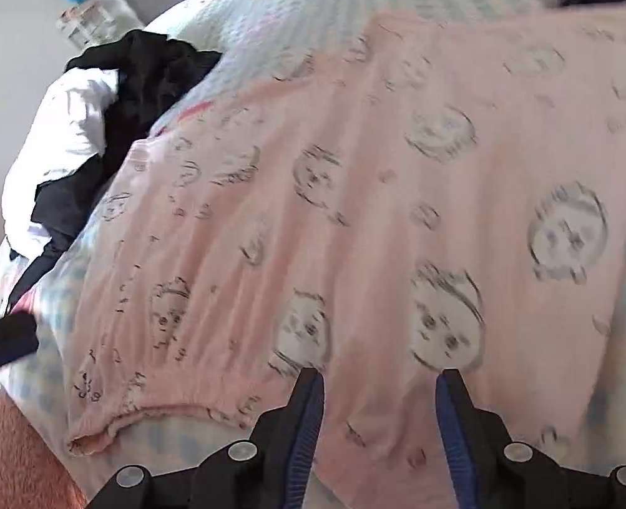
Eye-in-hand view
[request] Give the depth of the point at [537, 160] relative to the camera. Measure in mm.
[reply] Close to 144 mm.
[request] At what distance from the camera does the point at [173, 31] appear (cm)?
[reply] 103 cm.
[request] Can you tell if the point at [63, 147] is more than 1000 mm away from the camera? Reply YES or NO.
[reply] NO
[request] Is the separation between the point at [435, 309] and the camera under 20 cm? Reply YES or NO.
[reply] YES
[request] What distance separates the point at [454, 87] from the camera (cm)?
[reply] Its depth is about 21 cm.
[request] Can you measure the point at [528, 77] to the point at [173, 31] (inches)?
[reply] Estimated: 47 in.
